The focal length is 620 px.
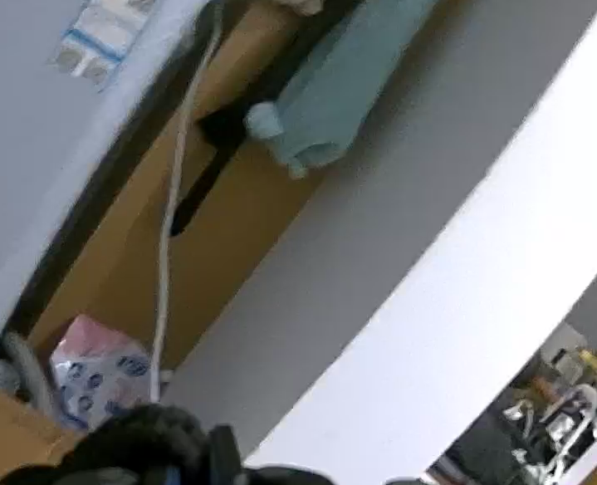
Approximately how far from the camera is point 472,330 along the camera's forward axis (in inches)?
27.29

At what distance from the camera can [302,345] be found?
0.738m

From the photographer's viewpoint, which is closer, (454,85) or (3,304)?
(3,304)

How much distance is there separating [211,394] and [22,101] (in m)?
0.488

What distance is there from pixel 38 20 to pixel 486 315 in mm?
577

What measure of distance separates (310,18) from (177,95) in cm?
21.6

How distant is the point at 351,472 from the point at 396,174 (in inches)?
14.73

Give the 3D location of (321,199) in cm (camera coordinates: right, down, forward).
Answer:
(3.5, -6.3, 90.7)

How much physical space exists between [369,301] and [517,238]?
0.600 feet

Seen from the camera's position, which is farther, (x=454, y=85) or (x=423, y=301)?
(x=454, y=85)

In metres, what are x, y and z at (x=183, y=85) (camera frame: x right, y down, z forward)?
(-0.157, -0.224, 0.843)

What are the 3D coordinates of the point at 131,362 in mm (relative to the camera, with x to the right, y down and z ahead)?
(-268, 194, 960)

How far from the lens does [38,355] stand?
91.4 centimetres

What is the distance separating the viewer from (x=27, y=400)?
815mm

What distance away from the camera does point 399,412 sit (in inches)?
28.10

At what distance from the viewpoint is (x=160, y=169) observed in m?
0.867

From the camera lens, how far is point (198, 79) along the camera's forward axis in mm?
826

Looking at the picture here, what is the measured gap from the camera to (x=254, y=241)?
94.7 centimetres

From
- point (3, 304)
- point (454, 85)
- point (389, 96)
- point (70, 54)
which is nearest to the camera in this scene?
point (70, 54)

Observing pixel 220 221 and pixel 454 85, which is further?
pixel 220 221

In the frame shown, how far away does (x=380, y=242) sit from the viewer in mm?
720

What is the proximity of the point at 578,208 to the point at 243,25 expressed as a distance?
0.501 metres

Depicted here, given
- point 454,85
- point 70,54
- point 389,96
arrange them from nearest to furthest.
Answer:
point 70,54 → point 454,85 → point 389,96
